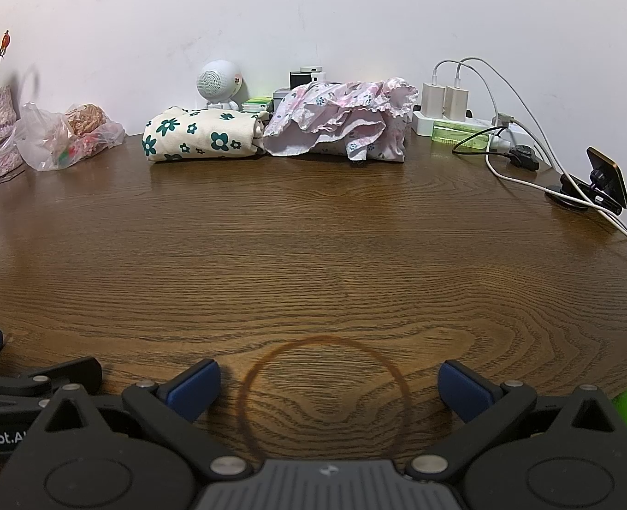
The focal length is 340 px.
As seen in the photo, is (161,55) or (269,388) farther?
(161,55)

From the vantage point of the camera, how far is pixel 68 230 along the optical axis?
26.7cm

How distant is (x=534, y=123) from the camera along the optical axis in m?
0.496

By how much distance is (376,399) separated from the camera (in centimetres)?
12.0

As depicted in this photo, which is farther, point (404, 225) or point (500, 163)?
point (500, 163)

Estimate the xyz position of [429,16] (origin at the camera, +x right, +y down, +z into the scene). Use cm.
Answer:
(18.5, -40.9, 45.4)

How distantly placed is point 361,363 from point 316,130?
26.0 cm

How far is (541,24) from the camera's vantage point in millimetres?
404

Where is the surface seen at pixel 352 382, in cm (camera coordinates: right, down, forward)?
(1.5, 5.0, 12.8)

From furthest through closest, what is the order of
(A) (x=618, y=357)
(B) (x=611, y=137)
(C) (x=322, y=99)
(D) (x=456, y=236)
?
(B) (x=611, y=137) > (C) (x=322, y=99) > (D) (x=456, y=236) > (A) (x=618, y=357)

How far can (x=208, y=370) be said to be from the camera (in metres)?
0.104

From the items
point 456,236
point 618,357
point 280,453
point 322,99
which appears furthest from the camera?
point 322,99

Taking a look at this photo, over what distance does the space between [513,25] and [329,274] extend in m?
0.581

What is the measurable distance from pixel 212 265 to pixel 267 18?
1.702ft

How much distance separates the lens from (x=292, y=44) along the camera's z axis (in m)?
0.521

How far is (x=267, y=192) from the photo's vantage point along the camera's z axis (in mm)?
297

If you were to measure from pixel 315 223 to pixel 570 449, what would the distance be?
0.704ft

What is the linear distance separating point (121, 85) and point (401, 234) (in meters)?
0.684

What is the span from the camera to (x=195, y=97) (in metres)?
0.588

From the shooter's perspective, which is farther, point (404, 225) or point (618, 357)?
point (404, 225)

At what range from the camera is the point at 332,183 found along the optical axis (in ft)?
1.010

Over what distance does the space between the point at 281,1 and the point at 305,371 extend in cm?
60.5

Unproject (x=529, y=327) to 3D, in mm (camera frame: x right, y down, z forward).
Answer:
(111, 36, 149)
